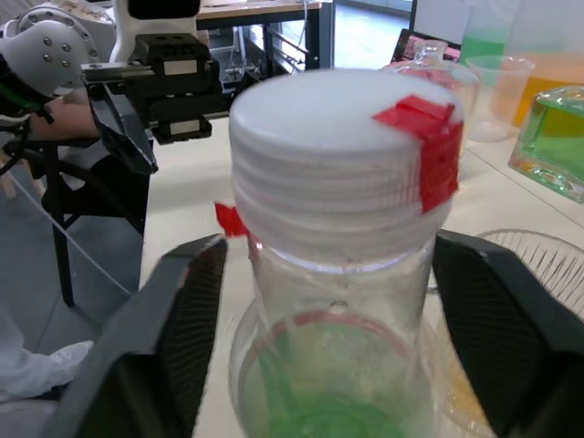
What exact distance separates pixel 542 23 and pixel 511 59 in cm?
5.8

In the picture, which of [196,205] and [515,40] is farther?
[515,40]

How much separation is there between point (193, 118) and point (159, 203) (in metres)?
0.18

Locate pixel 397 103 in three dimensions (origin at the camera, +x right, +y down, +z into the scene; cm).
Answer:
(1.8, -2.0, 6.3)

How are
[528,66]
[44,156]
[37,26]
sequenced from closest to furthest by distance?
[37,26]
[528,66]
[44,156]

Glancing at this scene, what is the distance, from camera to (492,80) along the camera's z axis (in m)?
0.43

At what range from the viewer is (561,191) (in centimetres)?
36.5

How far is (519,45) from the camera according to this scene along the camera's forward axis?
470 millimetres

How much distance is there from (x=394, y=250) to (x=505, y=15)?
60.2cm

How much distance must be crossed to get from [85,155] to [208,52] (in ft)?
2.60

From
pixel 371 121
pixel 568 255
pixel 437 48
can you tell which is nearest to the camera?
pixel 371 121

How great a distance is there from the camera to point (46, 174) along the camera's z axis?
0.87 meters

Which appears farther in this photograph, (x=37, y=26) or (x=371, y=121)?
(x=37, y=26)

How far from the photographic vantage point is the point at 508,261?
0.07 meters

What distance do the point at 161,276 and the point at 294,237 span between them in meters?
0.03

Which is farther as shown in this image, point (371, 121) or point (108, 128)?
point (108, 128)

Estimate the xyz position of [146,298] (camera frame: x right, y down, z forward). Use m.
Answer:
(-0.026, 0.015, 0.064)

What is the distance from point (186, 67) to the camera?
0.21 metres

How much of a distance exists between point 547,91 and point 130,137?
399mm

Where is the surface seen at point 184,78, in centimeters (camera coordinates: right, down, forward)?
(-6.5, -8.2, 21.2)

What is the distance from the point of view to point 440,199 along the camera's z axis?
0.06 metres

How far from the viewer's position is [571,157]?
349mm

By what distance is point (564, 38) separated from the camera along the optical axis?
42.8cm
